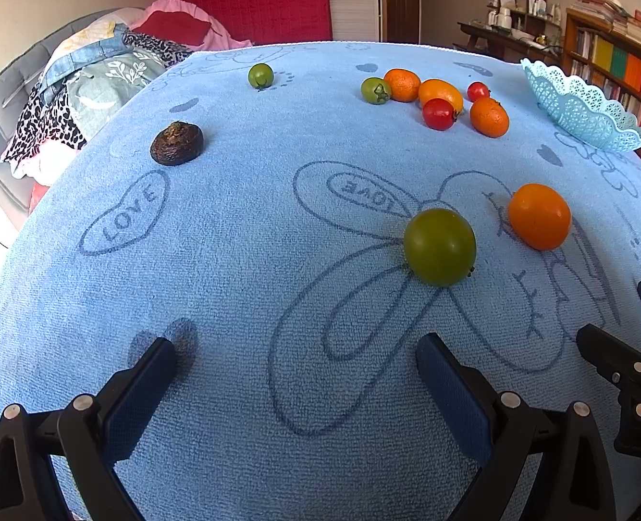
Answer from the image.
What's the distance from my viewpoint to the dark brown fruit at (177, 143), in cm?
17.9 centimetres
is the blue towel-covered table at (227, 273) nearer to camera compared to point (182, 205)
Yes
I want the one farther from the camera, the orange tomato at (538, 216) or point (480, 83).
Point (480, 83)
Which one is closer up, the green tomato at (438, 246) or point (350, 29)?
The green tomato at (438, 246)
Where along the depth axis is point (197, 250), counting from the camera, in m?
0.141 metres
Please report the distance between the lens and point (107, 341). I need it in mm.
108 millimetres
